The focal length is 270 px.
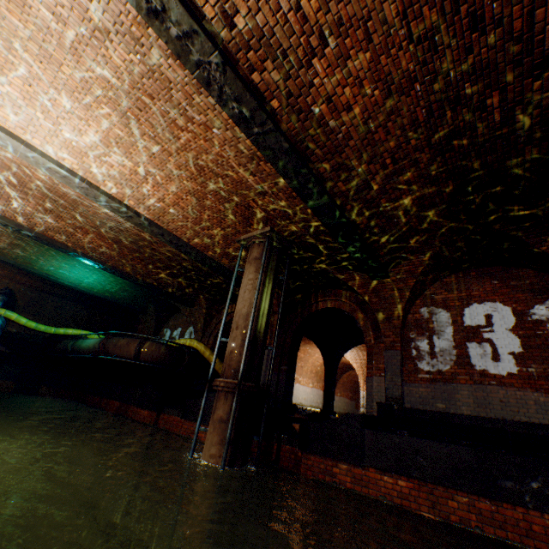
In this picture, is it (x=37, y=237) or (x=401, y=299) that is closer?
(x=401, y=299)

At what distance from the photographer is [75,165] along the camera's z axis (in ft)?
21.5

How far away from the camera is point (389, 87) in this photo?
4270mm

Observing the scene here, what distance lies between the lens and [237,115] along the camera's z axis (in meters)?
4.56

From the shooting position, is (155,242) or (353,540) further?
(155,242)

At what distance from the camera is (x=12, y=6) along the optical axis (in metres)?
4.09

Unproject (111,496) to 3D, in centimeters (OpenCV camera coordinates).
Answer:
(-618, 839, 1038)

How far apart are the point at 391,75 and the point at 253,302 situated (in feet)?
18.2

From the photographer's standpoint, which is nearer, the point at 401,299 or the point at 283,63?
the point at 283,63

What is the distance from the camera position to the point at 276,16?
3.60m

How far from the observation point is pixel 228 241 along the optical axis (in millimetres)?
8898

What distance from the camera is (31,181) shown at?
25.7 feet

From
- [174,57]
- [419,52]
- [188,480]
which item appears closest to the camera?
[419,52]

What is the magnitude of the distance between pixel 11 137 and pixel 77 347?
11.4 m

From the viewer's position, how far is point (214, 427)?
20.5 feet

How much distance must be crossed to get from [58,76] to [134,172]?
2128 millimetres

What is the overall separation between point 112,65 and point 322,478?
29.9 feet

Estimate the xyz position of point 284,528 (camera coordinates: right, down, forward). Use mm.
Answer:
(231, 5968, 6441)

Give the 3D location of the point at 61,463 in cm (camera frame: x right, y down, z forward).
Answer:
(-1067, 947, 1374)

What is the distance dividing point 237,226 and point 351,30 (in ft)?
17.6

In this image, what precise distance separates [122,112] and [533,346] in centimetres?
1065

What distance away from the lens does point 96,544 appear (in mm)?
8859

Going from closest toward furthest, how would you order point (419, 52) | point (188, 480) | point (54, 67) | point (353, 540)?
point (419, 52) < point (54, 67) < point (353, 540) < point (188, 480)
